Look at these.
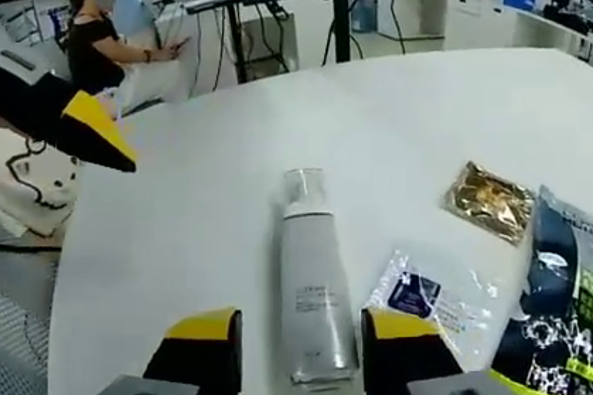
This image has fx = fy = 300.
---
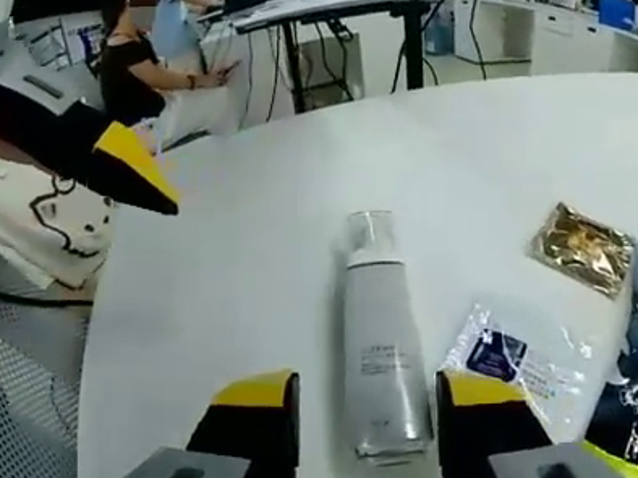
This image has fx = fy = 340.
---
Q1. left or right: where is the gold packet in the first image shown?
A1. right

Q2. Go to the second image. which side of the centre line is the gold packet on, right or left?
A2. right

